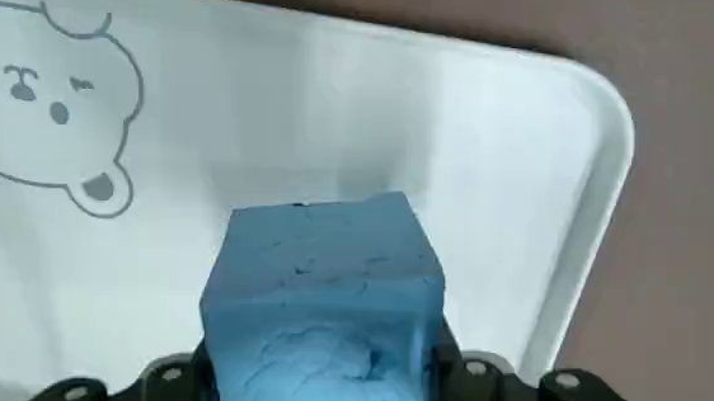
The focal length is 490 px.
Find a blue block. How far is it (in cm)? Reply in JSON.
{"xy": [324, 296], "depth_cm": 12.8}
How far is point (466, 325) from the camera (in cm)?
21.1
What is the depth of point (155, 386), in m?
0.101
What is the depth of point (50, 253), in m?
0.221
